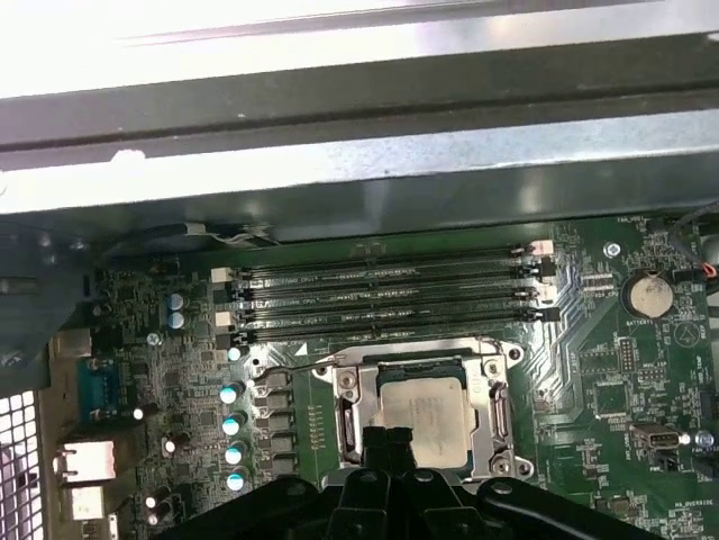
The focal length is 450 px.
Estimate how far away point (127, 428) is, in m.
0.206
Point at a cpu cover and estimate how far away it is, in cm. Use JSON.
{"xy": [349, 413], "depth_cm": 21.3}
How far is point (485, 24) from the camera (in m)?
0.247
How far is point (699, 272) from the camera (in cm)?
21.0
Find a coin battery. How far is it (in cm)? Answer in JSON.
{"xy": [648, 295], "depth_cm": 21.0}
